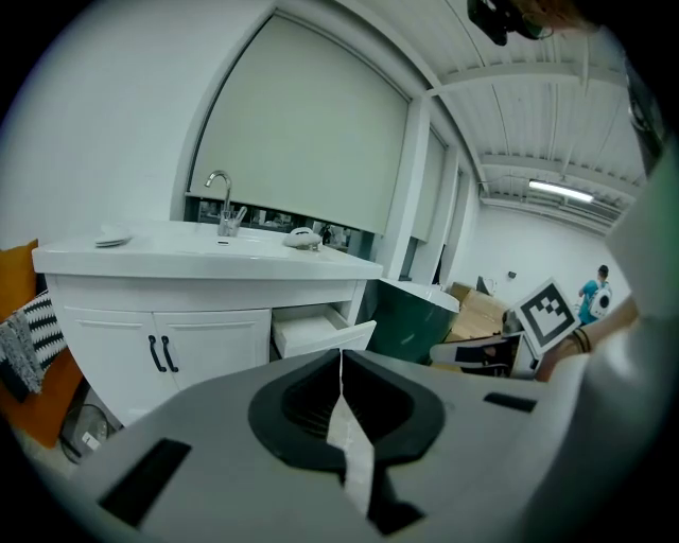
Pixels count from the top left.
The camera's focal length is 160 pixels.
How far is the point at (x=399, y=269) located from the point at (x=383, y=243), in centimetres? Round it. Return JSON.
Answer: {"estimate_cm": 33}
Which is closer: the point at (x=265, y=195), the point at (x=270, y=307)? Return JSON.
Answer: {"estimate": "point at (x=270, y=307)"}
is the camera less than 60cm away from the point at (x=405, y=330)
Return JSON.
Answer: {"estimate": false}
The point at (x=372, y=284) — depth, in centimetres? Round it. Return JSON.
Answer: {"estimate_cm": 102}
how far away is the point at (x=399, y=269) from the camera in this shot
(Unit: centimetres) Round it. Return JSON.
Answer: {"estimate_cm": 164}
Where along the depth axis is the point at (x=383, y=243), counting from the camera, in centimetres? Round it. Return JSON.
Answer: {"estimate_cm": 161}
Please report the distance between the lens and the point at (x=403, y=250). (Unit: centimetres) Round it. Return JSON.
Answer: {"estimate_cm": 158}
